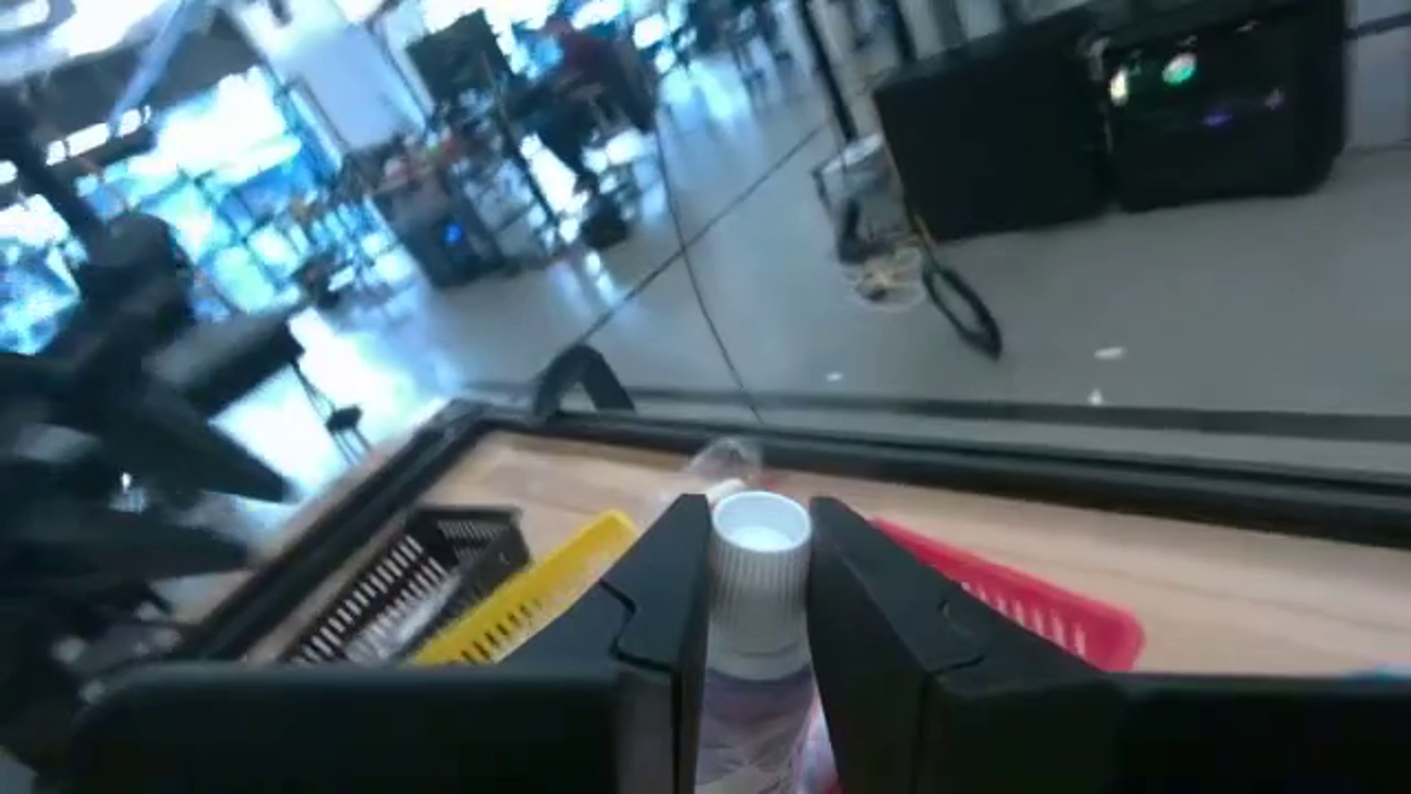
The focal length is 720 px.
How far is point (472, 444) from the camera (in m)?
0.669
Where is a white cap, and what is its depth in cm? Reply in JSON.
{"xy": [761, 532], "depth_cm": 10.2}
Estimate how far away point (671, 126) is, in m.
4.575
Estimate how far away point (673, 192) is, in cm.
444.6
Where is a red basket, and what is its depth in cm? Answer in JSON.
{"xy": [1074, 620], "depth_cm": 23.2}
